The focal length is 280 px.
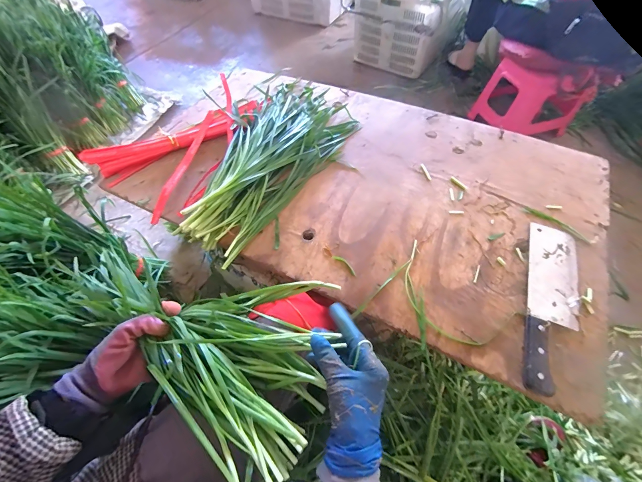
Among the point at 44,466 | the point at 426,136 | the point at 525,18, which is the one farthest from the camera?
the point at 525,18

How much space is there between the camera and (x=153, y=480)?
12.56 inches

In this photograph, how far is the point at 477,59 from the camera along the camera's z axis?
1.445 meters

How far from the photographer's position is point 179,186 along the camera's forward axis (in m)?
0.562

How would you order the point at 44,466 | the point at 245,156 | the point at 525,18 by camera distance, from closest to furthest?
the point at 44,466
the point at 245,156
the point at 525,18

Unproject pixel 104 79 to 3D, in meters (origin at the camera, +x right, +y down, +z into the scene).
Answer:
(-0.930, -0.692, 1.200)

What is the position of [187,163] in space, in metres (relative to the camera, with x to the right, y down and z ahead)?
(-0.280, -0.162, 0.586)

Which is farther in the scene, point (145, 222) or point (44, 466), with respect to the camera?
point (145, 222)

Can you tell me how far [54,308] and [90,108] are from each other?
108.5 cm

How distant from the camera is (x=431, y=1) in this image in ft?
3.895

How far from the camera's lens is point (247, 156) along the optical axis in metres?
0.512

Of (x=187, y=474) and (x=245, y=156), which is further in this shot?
(x=245, y=156)

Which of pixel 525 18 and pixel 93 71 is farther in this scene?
pixel 93 71

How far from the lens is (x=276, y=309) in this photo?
1.302ft

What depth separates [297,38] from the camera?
6.061ft

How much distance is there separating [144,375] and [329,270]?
0.284 m

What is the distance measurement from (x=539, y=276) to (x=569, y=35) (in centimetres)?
98.3

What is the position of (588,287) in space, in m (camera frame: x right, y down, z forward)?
(0.401, 0.070, 0.419)

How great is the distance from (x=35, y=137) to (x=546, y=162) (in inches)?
62.35

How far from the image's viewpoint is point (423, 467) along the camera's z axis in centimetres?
43.2

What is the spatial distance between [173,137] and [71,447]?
0.537 metres

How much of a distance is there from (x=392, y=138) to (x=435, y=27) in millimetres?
1053

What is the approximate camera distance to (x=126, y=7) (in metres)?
1.978
